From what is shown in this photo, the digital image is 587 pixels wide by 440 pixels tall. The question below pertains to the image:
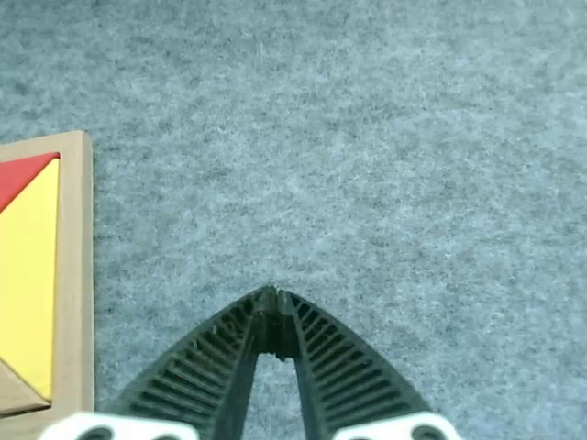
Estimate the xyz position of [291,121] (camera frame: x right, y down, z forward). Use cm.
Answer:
(-0.6, -4.4, 18.4)

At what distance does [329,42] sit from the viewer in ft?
0.652

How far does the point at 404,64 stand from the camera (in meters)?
0.192

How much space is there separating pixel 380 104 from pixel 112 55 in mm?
132

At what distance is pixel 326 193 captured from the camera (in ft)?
0.556

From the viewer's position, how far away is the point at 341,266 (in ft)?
0.518

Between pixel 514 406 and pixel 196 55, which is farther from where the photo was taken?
pixel 196 55

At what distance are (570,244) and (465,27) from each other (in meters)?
0.112

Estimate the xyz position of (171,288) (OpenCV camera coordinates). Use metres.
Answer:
(-0.050, 0.026, 0.158)

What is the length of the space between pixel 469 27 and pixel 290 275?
0.483 ft

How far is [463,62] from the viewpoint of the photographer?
0.625 ft

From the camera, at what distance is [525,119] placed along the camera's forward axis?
6.97 inches

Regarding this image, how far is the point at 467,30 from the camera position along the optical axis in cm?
19.8

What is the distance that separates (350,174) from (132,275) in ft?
0.314

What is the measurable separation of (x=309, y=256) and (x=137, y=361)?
7.3cm

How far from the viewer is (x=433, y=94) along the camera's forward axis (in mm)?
185

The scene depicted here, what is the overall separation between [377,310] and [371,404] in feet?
0.229

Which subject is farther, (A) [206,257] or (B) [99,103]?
(B) [99,103]

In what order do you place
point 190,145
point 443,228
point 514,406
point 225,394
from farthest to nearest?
1. point 190,145
2. point 443,228
3. point 514,406
4. point 225,394

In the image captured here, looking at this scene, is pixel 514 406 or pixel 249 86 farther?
pixel 249 86

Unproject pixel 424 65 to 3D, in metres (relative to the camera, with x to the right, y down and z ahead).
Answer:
(0.055, -0.071, 0.191)

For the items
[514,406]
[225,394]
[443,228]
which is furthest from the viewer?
[443,228]

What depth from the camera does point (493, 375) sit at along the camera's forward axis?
0.142m
